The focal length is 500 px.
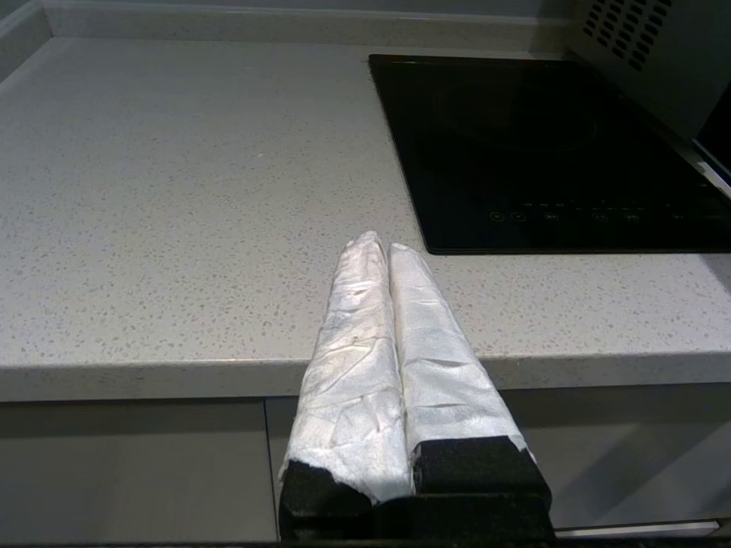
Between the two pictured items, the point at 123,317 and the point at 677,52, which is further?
the point at 677,52

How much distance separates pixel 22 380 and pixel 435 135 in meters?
0.445

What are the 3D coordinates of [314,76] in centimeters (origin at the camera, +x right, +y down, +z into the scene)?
(-6.9, -26.2, 65.7)

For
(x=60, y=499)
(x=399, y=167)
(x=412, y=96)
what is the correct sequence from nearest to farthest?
(x=60, y=499) < (x=399, y=167) < (x=412, y=96)

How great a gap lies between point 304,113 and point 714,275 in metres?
0.430

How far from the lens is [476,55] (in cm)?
75.7

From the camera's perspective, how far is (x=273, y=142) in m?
0.520

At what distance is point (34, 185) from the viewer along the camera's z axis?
16.95 inches

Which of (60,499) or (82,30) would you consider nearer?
(60,499)

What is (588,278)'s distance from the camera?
404 mm

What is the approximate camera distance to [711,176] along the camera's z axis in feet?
1.744

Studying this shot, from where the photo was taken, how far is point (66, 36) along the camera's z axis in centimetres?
69.2

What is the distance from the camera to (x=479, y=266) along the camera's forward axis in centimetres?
40.3

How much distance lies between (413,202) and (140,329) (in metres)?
0.255

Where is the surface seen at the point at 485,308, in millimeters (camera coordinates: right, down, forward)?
(87, 26, 369)

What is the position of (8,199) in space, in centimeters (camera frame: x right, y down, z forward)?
(-31.2, -6.5, 41.3)

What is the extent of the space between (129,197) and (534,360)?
359 millimetres

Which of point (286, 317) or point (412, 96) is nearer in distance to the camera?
point (286, 317)

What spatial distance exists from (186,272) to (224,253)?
3.3cm

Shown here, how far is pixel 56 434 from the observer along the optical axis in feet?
1.128

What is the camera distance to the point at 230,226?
1.348ft

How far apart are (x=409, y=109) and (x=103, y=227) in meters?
0.369

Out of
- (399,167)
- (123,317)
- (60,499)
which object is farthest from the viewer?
(399,167)
